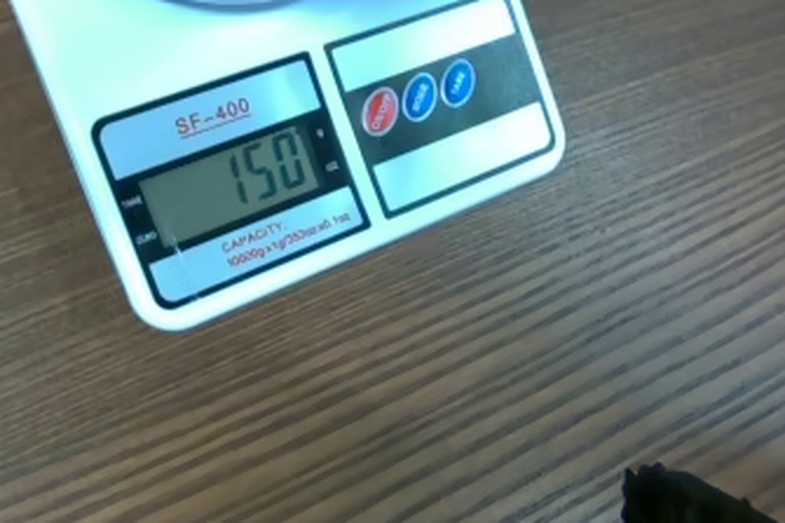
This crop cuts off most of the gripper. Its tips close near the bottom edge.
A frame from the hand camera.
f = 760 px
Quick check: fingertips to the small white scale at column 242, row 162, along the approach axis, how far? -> Approx. 13.4cm.
